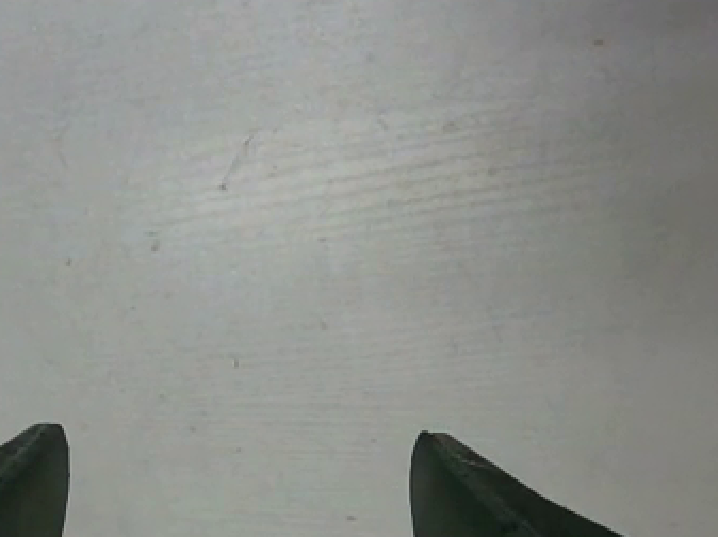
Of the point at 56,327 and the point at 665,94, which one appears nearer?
the point at 665,94

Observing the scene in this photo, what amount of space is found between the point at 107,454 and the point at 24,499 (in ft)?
0.777

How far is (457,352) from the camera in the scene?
28.5 centimetres

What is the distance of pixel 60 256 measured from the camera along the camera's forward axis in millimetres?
298

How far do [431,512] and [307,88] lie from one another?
0.509ft

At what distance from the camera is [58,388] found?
32.8 centimetres

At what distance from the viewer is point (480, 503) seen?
106mm

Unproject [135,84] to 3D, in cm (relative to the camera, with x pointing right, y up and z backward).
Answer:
(-7.1, 5.8, -26.4)

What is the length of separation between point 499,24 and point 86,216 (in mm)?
150

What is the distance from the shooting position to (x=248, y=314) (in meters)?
0.294

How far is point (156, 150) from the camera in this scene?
0.273 meters

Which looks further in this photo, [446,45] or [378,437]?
[378,437]

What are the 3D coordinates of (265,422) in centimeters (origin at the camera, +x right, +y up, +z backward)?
(-3.6, -5.9, -31.5)

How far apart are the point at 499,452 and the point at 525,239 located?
82mm

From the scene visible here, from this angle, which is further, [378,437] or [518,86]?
[378,437]

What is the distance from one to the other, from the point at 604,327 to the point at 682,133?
63mm

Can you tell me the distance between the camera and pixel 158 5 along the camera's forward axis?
252 millimetres

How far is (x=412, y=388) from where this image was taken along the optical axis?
29.5cm

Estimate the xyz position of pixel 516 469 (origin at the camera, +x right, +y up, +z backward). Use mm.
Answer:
(56, -72, -301)

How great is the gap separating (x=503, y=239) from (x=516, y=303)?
22mm

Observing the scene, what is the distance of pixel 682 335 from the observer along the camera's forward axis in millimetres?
268
